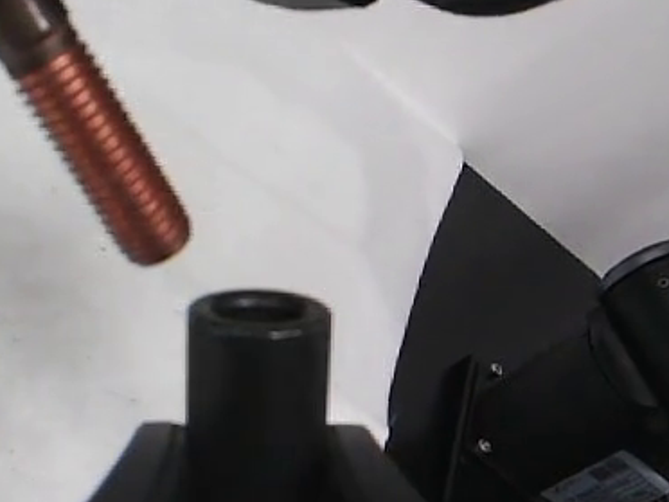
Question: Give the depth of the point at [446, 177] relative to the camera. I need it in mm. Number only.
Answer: 732

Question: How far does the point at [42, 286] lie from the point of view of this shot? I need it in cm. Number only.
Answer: 40.0

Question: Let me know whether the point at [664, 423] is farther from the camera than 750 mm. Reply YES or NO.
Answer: NO

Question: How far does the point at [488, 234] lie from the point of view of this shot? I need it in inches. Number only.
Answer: 28.4

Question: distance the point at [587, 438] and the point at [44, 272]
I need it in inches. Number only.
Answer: 11.9

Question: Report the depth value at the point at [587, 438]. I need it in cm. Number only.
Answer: 50.4

